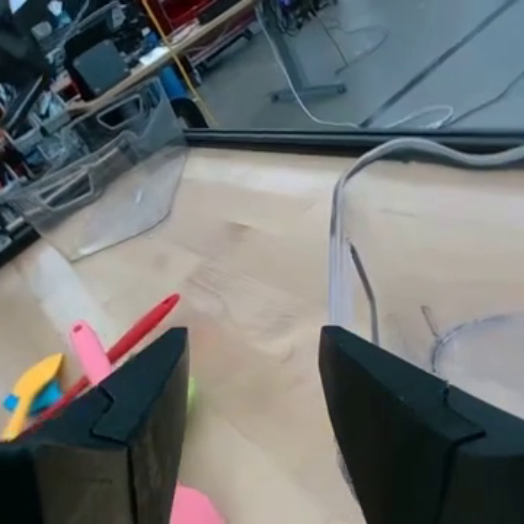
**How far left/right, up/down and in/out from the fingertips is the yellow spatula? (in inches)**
Left by 5.8 inches / down by 6.3 inches / forward by 9.0 inches.

